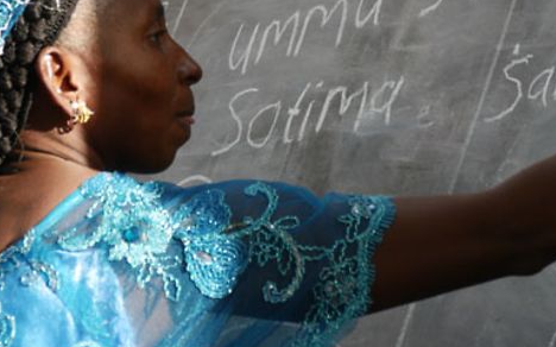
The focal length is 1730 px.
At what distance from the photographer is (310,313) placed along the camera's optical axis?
2.43 metres

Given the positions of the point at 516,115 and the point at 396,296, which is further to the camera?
the point at 516,115

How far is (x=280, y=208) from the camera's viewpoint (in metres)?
2.42

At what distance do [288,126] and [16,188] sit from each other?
1.53m

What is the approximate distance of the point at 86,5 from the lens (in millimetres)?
2564

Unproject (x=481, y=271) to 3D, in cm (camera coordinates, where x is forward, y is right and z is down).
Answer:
(237, 28, 13)

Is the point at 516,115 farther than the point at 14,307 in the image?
Yes

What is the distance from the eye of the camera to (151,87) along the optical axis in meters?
2.62

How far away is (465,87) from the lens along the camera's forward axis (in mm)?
3473

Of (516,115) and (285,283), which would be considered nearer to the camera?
(285,283)

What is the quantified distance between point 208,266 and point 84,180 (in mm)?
245

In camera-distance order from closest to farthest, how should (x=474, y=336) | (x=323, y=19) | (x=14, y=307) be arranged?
(x=14, y=307) < (x=474, y=336) < (x=323, y=19)

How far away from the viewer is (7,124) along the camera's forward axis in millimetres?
2540

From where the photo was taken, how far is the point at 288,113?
402 centimetres

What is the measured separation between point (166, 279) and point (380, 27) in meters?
1.55

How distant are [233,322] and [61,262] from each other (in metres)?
0.26

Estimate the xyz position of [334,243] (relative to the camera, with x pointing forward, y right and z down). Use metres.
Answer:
(2.40, 0.08, 0.10)

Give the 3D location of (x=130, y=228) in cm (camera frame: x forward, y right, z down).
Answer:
(241, -21, 8)

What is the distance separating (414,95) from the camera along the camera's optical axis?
11.9ft

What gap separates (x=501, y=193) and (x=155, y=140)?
572 mm

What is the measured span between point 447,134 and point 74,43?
1125 millimetres

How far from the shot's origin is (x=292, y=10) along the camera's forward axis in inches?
166

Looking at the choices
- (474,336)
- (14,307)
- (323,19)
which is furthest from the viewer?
(323,19)
